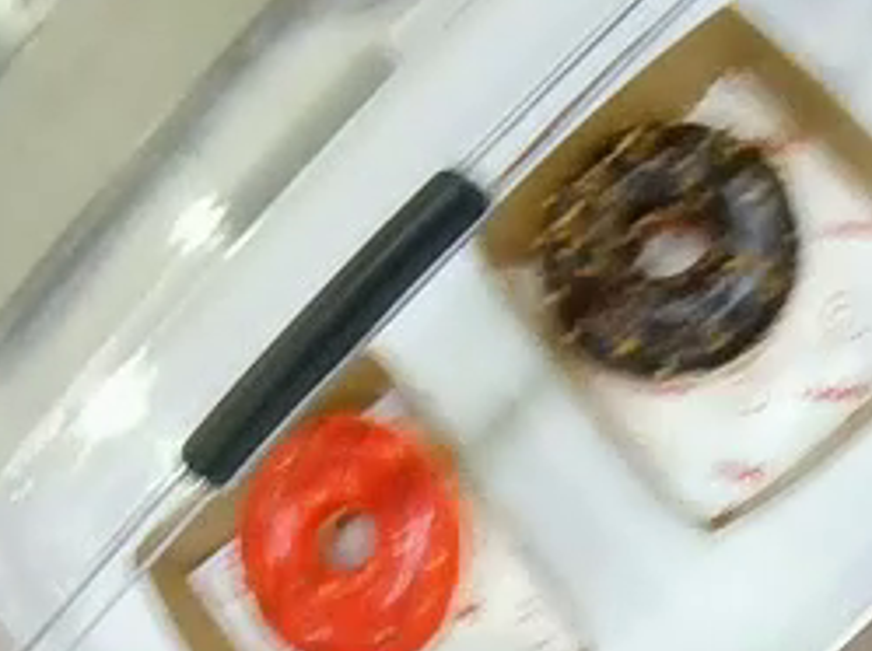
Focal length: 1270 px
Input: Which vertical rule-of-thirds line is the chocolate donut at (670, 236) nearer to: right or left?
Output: Right.
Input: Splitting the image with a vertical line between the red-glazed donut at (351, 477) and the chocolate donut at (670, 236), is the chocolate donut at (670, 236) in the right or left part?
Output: Right.
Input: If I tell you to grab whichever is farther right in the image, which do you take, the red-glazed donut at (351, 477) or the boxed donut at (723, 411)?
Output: The boxed donut.
